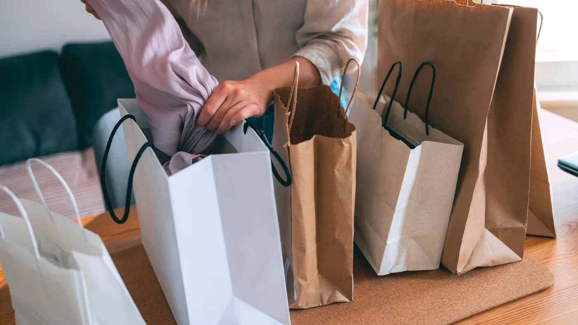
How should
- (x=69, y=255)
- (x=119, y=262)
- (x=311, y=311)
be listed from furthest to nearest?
(x=119, y=262)
(x=311, y=311)
(x=69, y=255)

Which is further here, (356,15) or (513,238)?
(356,15)

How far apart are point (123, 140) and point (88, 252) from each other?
1.11m

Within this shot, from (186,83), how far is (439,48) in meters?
0.37

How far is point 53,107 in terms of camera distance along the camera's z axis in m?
1.69

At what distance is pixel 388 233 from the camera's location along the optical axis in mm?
578

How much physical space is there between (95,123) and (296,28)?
1274 millimetres

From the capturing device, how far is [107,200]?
489 millimetres

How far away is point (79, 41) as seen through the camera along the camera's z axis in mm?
1888

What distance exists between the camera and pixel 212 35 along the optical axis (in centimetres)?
75

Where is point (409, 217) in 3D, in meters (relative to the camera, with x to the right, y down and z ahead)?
(0.18, 0.08, 0.58)

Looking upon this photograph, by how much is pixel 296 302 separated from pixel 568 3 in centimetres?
138

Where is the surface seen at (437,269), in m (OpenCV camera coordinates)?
(0.23, 0.16, 0.62)

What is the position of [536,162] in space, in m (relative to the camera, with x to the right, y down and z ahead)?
(0.40, 0.00, 0.65)

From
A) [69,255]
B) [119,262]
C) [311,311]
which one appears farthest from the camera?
[119,262]

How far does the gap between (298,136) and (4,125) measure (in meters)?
1.51

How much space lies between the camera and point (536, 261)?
2.01ft

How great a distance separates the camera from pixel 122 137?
4.77ft

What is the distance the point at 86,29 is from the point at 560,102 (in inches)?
78.9

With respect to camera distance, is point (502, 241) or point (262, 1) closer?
point (502, 241)

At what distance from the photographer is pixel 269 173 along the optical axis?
0.43 m

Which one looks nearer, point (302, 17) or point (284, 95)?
point (284, 95)

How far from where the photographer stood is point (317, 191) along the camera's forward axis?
517 millimetres
